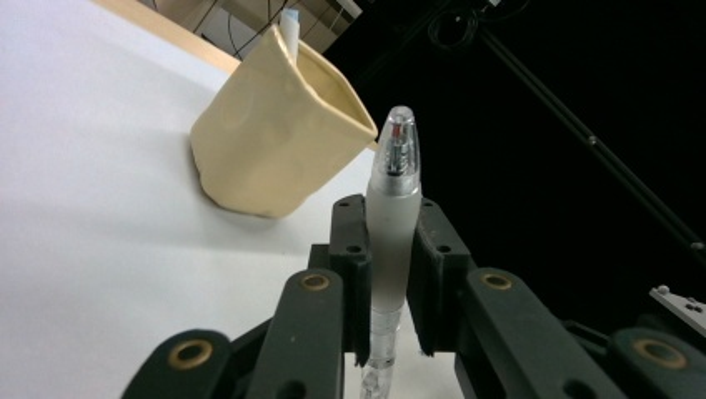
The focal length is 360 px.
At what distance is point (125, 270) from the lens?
0.18 meters

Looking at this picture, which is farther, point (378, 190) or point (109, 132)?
point (109, 132)

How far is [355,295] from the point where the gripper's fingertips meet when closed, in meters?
0.04

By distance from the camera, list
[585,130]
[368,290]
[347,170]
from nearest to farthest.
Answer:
[368,290] < [347,170] < [585,130]

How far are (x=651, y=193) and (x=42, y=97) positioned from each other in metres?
1.30

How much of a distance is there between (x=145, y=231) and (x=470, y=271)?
0.19 meters

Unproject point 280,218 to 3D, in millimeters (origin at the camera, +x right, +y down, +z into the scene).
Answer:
(-62, 16, 311)

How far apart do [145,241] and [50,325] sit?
0.203 feet

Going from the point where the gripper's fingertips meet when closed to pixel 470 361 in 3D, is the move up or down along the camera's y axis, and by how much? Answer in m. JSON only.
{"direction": "down", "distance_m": 0.025}

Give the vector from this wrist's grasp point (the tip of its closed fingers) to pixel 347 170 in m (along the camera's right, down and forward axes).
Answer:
(-0.017, -0.048, 0.385)

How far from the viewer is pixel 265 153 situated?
22.6 centimetres

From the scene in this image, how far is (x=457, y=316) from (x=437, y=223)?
0.02 m

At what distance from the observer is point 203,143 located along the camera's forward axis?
251mm

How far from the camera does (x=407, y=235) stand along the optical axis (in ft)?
0.29

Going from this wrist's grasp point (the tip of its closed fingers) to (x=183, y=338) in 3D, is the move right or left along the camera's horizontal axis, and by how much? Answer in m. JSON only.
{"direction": "left", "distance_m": 0.037}

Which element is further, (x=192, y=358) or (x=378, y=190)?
(x=378, y=190)

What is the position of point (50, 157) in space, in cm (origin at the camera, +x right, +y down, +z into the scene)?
(-15.9, -2.3, 18.9)

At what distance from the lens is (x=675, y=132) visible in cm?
99.3

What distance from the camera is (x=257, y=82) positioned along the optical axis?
0.741ft

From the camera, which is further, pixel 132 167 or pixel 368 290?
pixel 132 167

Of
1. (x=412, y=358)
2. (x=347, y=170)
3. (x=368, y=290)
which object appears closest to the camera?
(x=368, y=290)

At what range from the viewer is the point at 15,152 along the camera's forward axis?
17.7 centimetres

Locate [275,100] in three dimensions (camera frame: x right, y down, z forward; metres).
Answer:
(-0.046, -0.059, 0.216)

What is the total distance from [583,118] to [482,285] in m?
1.31

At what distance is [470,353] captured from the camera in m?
0.07

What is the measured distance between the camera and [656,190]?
100.9 centimetres

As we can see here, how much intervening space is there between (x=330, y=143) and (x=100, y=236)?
5.42 inches
